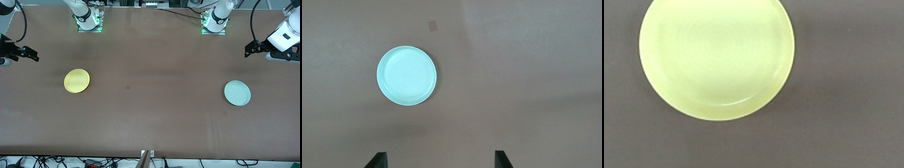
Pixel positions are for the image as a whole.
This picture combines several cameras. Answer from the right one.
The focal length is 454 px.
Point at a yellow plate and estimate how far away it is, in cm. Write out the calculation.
Pixel: (717, 44)
Edges: (639, 45), (794, 45)
Apparent size = 794 - 639 = 155 px
True size ~ 18.8 cm
Distance = focal length * true size / apparent size = 454 * 18.8 / 155 = 55.1 cm
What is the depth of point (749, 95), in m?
0.568
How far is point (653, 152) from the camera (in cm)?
58.2
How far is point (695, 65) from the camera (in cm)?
56.2
